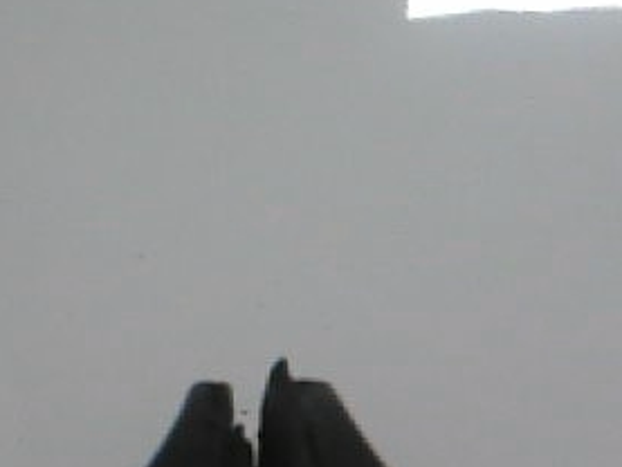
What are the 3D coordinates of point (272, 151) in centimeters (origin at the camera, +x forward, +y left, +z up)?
(42.1, 1.5, 3.1)

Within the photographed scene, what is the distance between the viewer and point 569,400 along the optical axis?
395 millimetres

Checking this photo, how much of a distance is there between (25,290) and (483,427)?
172 millimetres

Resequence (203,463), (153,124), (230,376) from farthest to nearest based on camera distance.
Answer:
(153,124), (230,376), (203,463)

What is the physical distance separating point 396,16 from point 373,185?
7.2 cm

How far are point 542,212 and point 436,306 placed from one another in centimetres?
5.5

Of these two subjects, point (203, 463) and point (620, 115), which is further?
point (620, 115)

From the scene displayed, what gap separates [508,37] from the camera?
0.44m

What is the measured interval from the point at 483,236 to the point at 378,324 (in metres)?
0.05

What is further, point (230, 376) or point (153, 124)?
point (153, 124)

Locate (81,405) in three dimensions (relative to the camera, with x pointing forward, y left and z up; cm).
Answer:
(38.9, 8.1, -6.1)

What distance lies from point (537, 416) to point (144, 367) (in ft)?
0.46

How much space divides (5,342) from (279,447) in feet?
1.00

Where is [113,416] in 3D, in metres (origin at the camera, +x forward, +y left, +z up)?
(0.388, 0.070, -0.065)

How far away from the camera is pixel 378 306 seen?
403 mm

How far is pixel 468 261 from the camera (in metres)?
0.41

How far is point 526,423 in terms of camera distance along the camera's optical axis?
392 mm

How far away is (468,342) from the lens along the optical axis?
1.314 feet

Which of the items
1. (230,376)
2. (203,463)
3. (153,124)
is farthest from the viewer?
(153,124)

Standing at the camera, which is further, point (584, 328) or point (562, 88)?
point (562, 88)

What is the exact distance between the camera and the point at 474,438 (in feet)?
1.28

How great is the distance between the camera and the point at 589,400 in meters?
0.40

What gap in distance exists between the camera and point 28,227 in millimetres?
409
